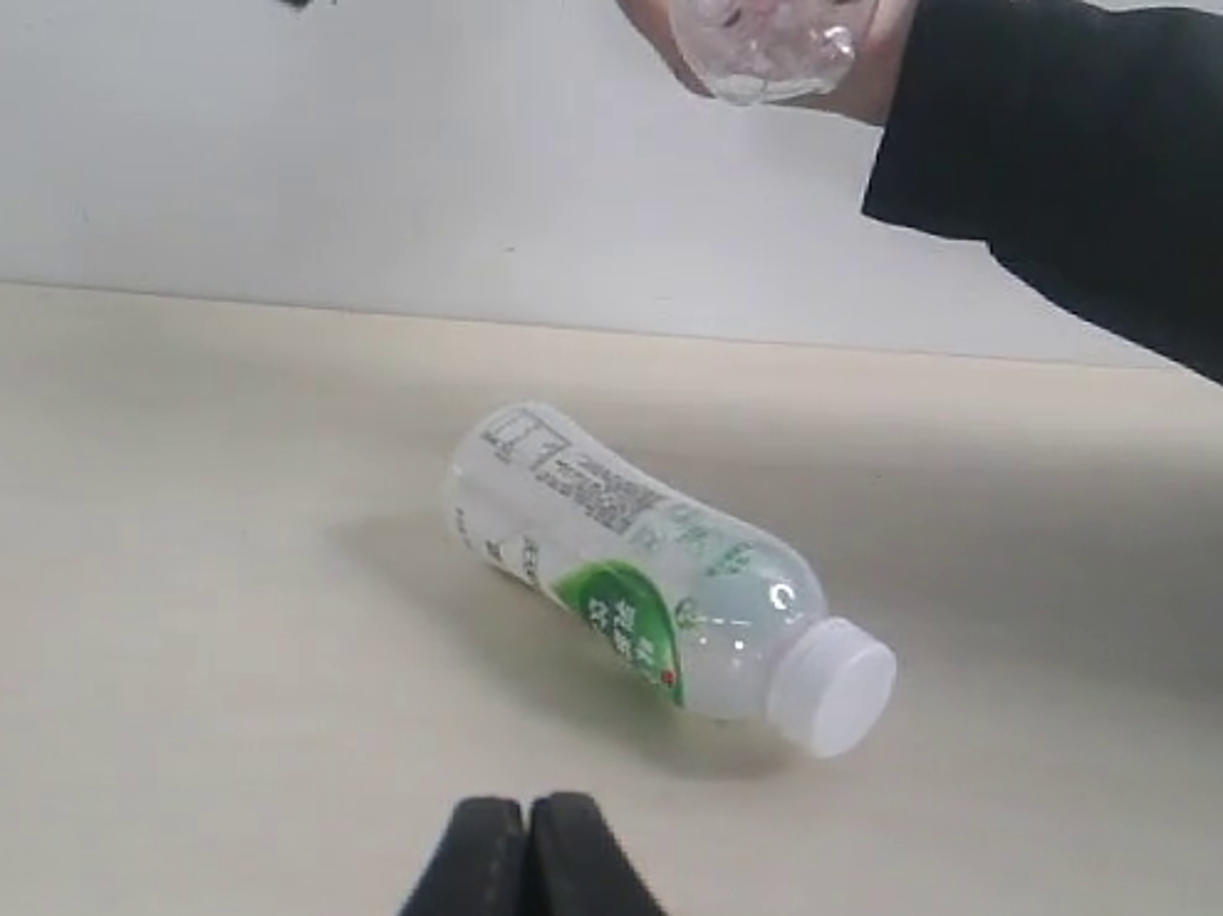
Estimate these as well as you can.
The bottle @ (704,600) has a depth from the camera of 36.4 cm.
The breadth of the bottle @ (704,600) is about 5.6 cm.
The black jacket has a depth from the camera of 38.9 cm.
